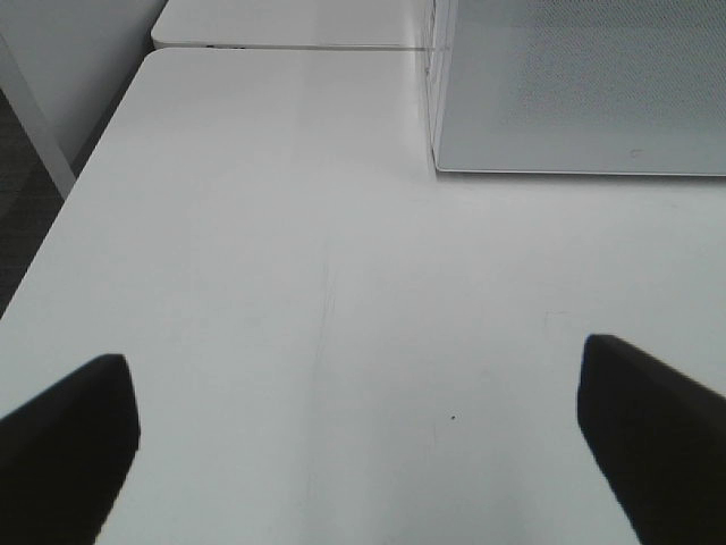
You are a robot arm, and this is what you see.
range offset the spot at pixel (233, 67) behind the spot at pixel (685, 234) = 19 cm
sensor-to-spot at pixel (379, 28) distance = 75 cm
lens-to-spot at pixel (440, 300) distance = 45 cm
more distant of the spot at pixel (269, 89) / the spot at pixel (259, 183) = the spot at pixel (269, 89)
distance from camera to the spot at pixel (573, 26) = 43 cm
the spot at pixel (573, 26) ↔ the spot at pixel (685, 234) distance = 21 cm
distance from the spot at pixel (233, 67) to the spot at pixel (259, 183) = 22 cm
